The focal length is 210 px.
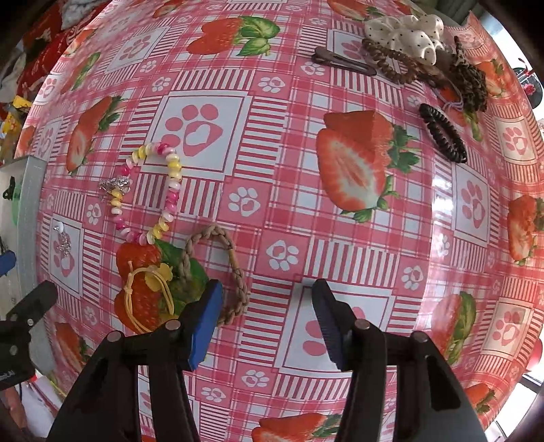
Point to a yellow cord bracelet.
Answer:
(149,282)

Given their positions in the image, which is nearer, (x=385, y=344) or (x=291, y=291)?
(x=385, y=344)

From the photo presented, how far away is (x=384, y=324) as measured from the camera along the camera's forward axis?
124 mm

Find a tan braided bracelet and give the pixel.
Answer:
(239,275)

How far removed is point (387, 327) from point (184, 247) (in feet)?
0.507

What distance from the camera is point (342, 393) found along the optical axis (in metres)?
0.124

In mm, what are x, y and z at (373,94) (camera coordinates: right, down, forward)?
(88, -114, 128)

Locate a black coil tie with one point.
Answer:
(442, 133)

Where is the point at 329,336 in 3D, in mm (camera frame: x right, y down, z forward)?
(29, 48, 86)

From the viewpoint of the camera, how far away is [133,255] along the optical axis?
13.0 cm

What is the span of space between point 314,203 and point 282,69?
0.115 meters

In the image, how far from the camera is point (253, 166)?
0.130 meters

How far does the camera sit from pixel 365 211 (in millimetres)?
126

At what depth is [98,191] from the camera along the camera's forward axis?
0.133m

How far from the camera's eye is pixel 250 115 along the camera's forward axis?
0.130m

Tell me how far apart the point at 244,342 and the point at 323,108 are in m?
0.173

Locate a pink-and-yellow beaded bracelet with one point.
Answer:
(171, 197)

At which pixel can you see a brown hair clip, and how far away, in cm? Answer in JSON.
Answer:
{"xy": [343, 63], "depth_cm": 12.6}

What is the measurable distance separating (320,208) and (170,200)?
96mm

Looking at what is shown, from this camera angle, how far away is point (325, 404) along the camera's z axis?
0.123 meters

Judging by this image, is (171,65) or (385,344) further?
(171,65)

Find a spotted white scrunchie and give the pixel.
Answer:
[401, 30]
